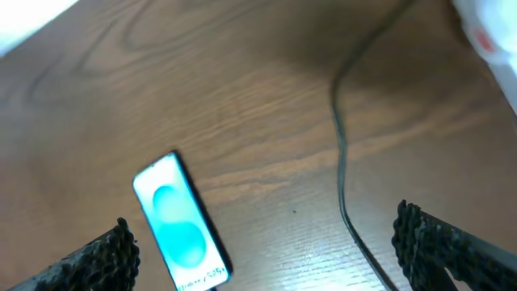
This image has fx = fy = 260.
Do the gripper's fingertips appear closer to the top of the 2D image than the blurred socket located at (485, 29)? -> No.
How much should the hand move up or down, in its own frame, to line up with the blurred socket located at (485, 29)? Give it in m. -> The gripper should go 0.069 meters up.
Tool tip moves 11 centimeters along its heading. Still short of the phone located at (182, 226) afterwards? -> Yes
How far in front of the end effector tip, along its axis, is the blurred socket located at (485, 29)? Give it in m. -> 0.131 meters or so.
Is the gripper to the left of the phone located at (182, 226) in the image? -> No
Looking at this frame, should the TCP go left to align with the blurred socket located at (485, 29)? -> No
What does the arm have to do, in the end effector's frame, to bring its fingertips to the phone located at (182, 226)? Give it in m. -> Go 0.087 meters left, 0.142 meters down and 0.164 meters forward.
